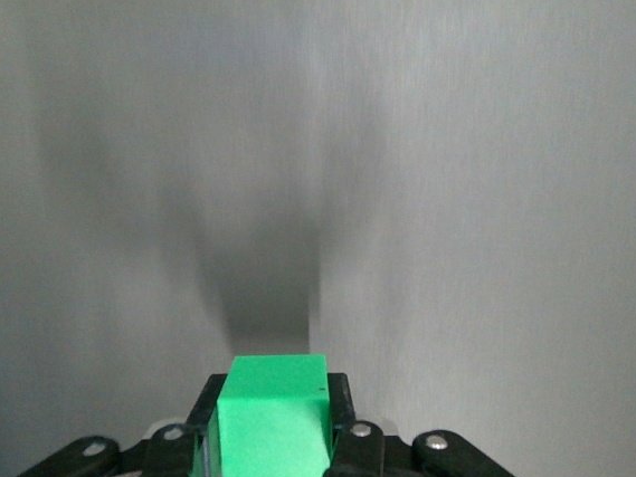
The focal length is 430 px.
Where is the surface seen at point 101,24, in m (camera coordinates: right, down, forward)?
(-0.089, -0.088, 0.176)

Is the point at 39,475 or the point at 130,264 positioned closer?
the point at 39,475

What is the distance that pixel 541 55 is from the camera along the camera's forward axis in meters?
0.18

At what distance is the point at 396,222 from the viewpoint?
18.8 centimetres

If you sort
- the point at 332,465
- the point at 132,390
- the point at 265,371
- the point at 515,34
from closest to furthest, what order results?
the point at 332,465, the point at 265,371, the point at 515,34, the point at 132,390

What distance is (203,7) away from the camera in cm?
17.5

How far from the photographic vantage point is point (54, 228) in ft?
0.62

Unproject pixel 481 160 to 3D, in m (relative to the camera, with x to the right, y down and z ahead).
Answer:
(0.068, -0.033, 0.184)

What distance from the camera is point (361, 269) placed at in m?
0.19

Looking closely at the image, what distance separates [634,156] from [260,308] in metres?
0.17

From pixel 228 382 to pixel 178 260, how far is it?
7.1 cm

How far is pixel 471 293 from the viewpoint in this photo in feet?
0.63

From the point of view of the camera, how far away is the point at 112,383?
199 mm

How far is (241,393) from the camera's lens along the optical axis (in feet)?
0.44

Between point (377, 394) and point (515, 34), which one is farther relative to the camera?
point (377, 394)

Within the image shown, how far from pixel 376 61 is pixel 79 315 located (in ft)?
0.56

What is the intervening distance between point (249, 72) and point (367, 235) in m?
0.08

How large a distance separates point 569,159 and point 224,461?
177 millimetres

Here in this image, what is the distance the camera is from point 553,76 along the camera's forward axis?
0.18 meters

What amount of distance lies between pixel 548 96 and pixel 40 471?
0.695 feet

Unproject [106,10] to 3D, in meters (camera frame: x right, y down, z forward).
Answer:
(-0.086, -0.092, 0.175)

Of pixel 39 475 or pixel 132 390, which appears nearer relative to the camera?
pixel 39 475

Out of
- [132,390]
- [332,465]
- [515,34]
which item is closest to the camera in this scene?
[332,465]
